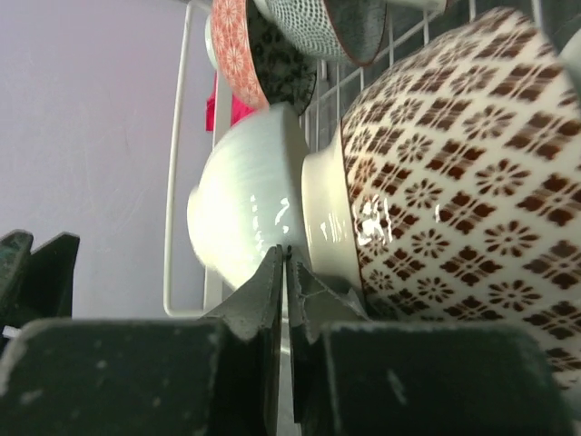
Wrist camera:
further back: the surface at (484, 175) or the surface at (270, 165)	surface at (270, 165)
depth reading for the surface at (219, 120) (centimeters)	29.4
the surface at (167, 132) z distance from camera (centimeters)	66.5
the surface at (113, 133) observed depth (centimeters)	61.9
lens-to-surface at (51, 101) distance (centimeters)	57.1
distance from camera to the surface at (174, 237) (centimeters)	67.7
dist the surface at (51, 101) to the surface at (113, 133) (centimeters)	10.0
